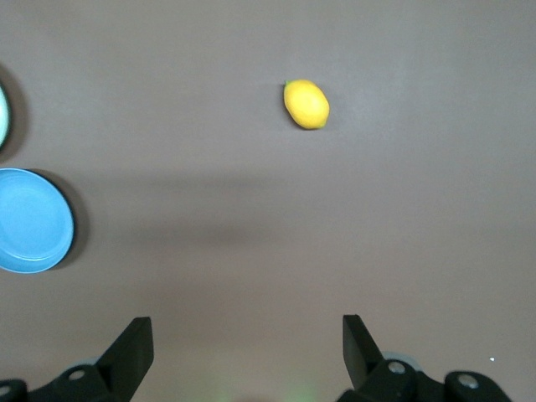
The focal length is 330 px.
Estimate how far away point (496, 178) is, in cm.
56.6
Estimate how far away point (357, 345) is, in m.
0.12
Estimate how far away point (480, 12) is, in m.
0.51
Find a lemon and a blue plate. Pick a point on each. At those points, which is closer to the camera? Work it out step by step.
Lemon: pixel (306, 102), depth ≈ 50.2 cm
Blue plate: pixel (36, 217), depth ≈ 60.8 cm
Depths: 50.2 < 60.8
Answer: lemon
